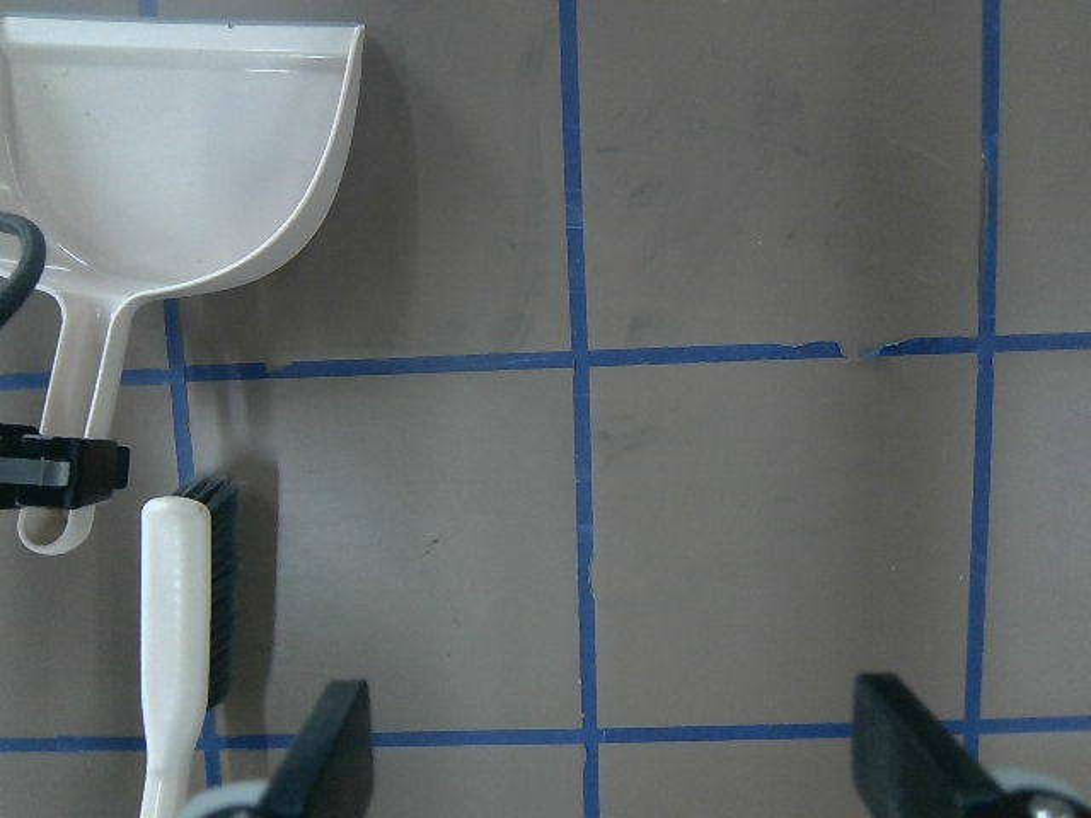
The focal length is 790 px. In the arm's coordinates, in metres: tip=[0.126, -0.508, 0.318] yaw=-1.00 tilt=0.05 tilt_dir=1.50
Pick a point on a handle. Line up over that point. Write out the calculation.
Handle: pixel (86, 382)
Going straight down, the gripper lands at: (592, 472)
Error right in the picture ≈ -0.268 m
Error up in the picture ≈ 0.059 m
Picture right, in the arm's axes = (cos(yaw), sin(yaw)) = (cos(-1.00), sin(-1.00)) = (0.540, -0.841)
Picture up, in the arm's axes = (-sin(yaw), cos(yaw)) = (0.841, 0.540)
Move = error right · picture right + error up · picture up = -0.268 · (0.540, -0.841) + 0.059 · (0.841, 0.540) = (-0.095, 0.257) m
Target = tip + move = (0.126, -0.508) + (-0.095, 0.257) = (0.031, -0.251) m
Distance to move = √((-0.095)² + 0.257²) = 0.274 m
Lined up already (within 0.02 m)? 0.274 ≥ 0.02, so no
